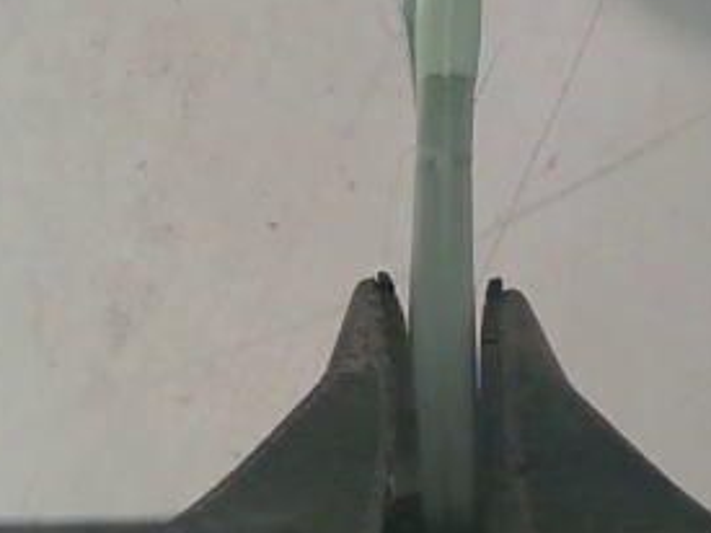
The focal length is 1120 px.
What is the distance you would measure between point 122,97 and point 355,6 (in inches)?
3.95

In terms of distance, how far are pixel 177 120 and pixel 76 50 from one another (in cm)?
5.7

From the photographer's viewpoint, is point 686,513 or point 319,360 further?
point 319,360

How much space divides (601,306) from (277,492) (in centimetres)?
24.9

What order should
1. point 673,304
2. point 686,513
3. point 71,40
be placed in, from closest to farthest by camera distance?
1. point 686,513
2. point 673,304
3. point 71,40

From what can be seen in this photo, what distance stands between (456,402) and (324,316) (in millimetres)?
263

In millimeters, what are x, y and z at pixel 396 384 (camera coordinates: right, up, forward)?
(4, -11, 107)

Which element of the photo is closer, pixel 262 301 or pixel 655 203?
pixel 655 203

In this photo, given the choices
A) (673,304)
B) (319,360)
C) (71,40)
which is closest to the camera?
(673,304)

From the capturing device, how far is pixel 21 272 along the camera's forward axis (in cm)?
43.5

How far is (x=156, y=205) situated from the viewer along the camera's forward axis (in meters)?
0.40

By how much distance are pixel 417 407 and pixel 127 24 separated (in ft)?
1.11

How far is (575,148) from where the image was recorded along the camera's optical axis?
1.063ft

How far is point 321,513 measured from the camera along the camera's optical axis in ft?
0.26

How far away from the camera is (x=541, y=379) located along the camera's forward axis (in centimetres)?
10.7

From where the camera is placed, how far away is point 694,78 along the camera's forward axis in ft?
1.00

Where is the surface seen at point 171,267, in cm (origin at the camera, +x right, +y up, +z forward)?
(-6.3, 0.0, 39.9)

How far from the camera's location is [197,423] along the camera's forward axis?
0.39m

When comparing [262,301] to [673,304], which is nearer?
[673,304]

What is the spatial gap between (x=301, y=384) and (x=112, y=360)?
8.0 cm

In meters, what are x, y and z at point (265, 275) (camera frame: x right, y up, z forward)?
(-0.029, -0.003, 0.379)

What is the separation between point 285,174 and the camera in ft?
1.23

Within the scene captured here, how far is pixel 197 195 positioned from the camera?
39.4 centimetres
